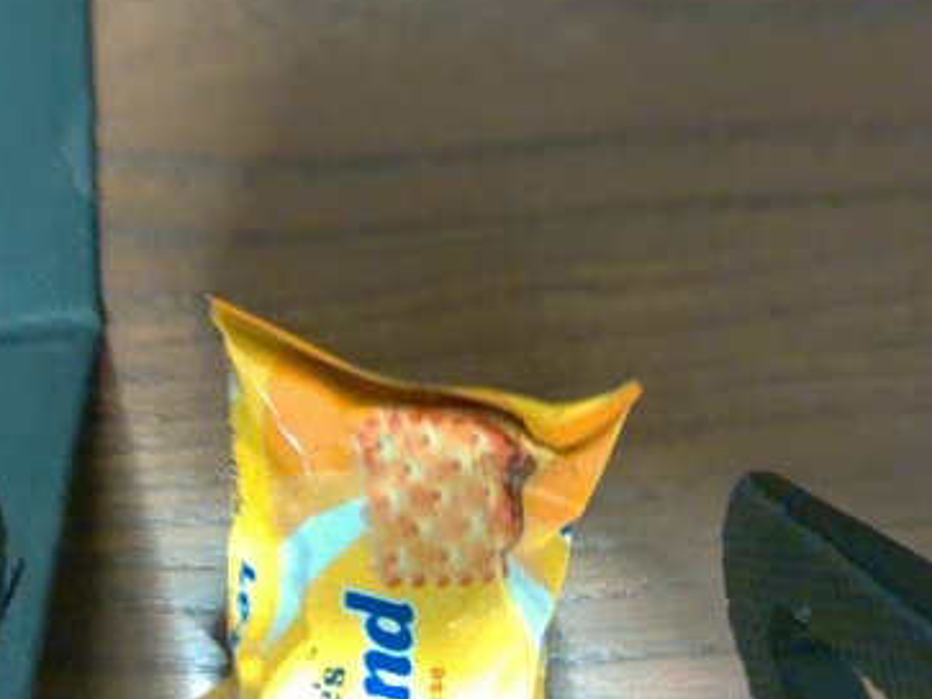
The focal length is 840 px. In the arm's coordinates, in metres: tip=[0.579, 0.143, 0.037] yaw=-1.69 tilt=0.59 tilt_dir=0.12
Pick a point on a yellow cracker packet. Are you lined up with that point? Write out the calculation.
Yellow cracker packet: pixel (414, 492)
Going straight down, the gripper lands at: (367, 519)
Offset right in the image: about 0.006 m
Offset up in the image: about 0.004 m
Image right, in the arm's axes = (cos(yaw), sin(yaw)) = (cos(-1.69), sin(-1.69)) = (-0.119, -0.993)
Image up, in the arm's axes = (-sin(yaw), cos(yaw)) = (0.993, -0.119)
Move = offset right * image right + offset up * image up = 0.006 * (-0.119, -0.993) + 0.004 * (0.993, -0.119) = (0.003, -0.006) m
Target = tip + move = (0.579, 0.143) + (0.003, -0.006) = (0.582, 0.137) m
Length of the move = sqrt(0.003^2 + (-0.006)^2) = 0.007 m
Lined up (within 0.02 m)? 0.007 < 0.02, so yes
